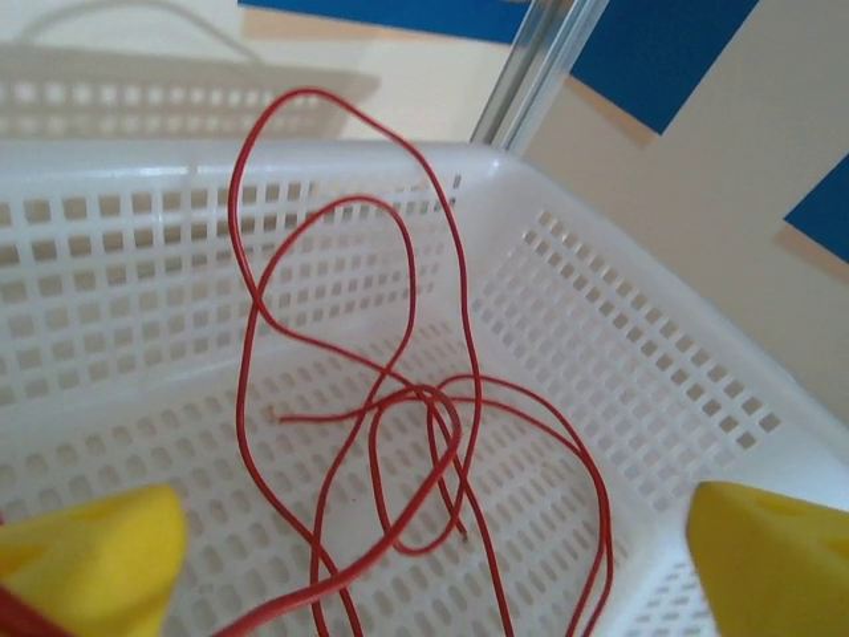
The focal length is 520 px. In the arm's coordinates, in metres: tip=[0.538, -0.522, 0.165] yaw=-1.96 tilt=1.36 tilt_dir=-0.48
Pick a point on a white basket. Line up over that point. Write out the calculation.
White basket: pixel (125, 308)
Going straight down, the gripper lands: below the picture
Gap right in the picture ≈ -0.098 m
Gap up in the picture ≈ 0.111 m
Picture right, in the arm's axes = (cos(yaw), sin(yaw)) = (cos(-1.96), sin(-1.96)) = (-0.379, -0.925)
Picture up, in the arm's axes = (-sin(yaw), cos(yaw)) = (0.925, -0.379)
Move = gap right · picture right + gap up · picture up = -0.098 · (-0.379, -0.925) + 0.111 · (0.925, -0.379) = (0.140, 0.049) m
Goal = tip + move = (0.538, -0.522) + (0.140, 0.049) = (0.678, -0.473) m
Length of the move = √(0.140² + 0.049²) = 0.148 m
Lined up already (within 0.02 m)? 0.148 ≥ 0.02, so no
